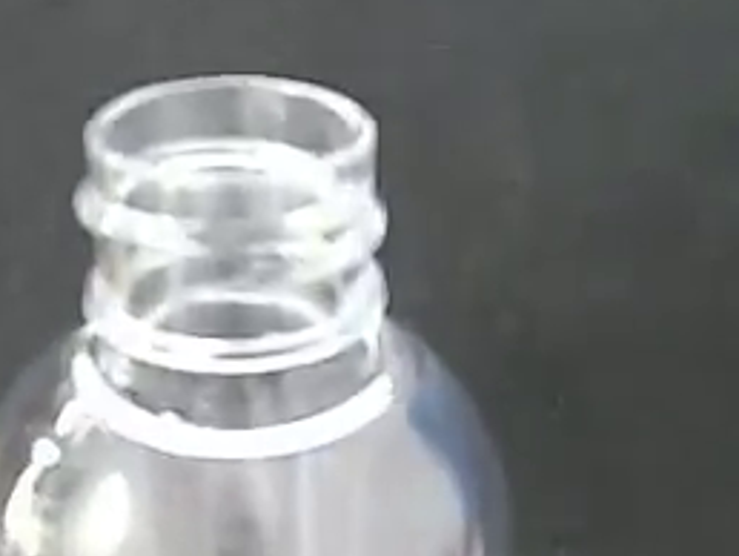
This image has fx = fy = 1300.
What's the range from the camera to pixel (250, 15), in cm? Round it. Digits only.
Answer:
25
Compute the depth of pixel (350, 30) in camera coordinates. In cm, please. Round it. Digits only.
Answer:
25
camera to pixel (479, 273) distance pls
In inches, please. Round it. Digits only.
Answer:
9
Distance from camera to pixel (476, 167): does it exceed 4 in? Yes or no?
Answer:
yes
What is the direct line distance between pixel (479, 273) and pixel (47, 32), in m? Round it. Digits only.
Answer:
0.10
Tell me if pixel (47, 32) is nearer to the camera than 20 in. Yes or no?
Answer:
yes
